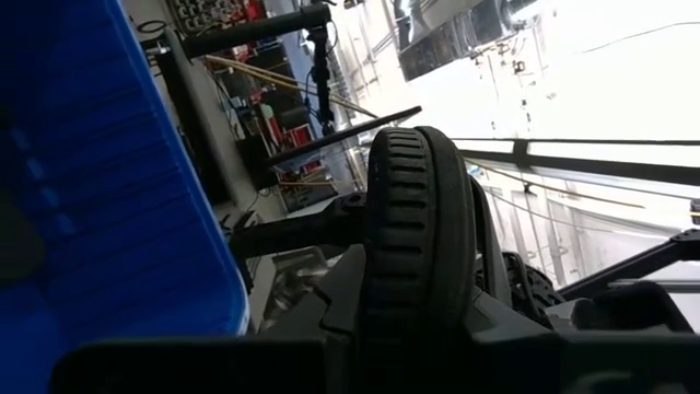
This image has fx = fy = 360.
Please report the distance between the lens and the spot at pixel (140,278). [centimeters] 38.8 cm
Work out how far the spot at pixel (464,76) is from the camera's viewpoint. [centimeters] 321.1 cm
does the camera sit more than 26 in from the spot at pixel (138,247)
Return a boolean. False
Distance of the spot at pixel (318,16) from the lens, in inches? 35.4 in
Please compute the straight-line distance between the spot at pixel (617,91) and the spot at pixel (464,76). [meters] 1.403 m
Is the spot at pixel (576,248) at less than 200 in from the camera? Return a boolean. True
